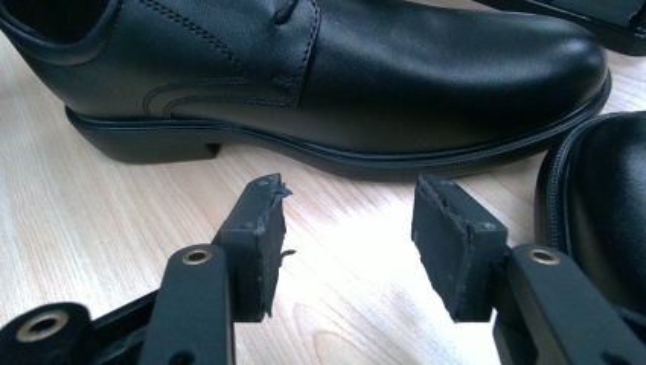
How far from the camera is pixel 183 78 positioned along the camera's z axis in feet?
0.471

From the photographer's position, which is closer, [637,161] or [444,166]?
[637,161]

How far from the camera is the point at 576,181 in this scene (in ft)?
0.396

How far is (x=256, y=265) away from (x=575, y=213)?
115 millimetres

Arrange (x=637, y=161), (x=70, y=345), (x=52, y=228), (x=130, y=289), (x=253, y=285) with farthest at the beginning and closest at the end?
1. (x=52, y=228)
2. (x=130, y=289)
3. (x=637, y=161)
4. (x=253, y=285)
5. (x=70, y=345)

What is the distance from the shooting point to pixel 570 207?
120mm

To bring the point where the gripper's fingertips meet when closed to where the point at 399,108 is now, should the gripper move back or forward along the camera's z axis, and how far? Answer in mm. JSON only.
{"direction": "forward", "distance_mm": 28}

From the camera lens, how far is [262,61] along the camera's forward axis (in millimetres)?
136

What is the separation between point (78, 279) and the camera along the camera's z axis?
6.88 inches

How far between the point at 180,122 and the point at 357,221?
0.345ft

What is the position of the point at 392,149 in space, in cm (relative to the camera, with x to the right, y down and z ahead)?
(3.3, -1.5, 15.7)

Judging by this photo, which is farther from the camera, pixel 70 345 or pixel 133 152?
pixel 133 152

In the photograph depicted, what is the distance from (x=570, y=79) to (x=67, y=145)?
0.298 metres

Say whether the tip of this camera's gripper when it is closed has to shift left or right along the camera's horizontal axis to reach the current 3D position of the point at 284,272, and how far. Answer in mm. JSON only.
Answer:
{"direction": "left", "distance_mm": 27}

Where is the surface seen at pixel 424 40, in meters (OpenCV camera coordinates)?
(0.043, -0.060, 0.138)

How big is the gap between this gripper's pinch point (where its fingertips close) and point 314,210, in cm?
6.1

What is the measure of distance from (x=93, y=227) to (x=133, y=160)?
0.045 m

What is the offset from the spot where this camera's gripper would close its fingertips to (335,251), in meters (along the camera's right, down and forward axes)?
(-0.002, 0.027, 0.046)

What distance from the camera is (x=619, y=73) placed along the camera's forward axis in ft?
0.604

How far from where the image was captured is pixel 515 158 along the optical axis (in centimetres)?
15.4

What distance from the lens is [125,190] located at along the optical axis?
200mm

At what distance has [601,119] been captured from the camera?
0.127 metres

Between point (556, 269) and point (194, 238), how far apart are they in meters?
0.160

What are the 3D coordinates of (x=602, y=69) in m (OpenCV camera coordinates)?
(0.123, -0.050, 0.144)

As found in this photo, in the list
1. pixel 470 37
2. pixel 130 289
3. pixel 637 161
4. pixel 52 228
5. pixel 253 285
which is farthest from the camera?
pixel 52 228

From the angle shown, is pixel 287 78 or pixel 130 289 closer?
pixel 287 78

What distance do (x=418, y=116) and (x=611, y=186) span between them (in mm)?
71
